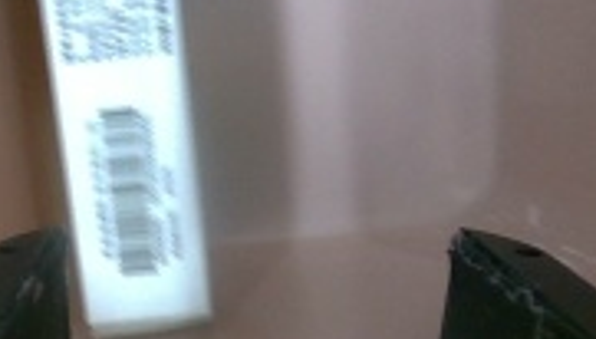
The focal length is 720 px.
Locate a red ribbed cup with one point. I don't see any red ribbed cup in this image.
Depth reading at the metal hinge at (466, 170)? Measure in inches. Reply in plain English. No metal hinge in view, so I can't say.
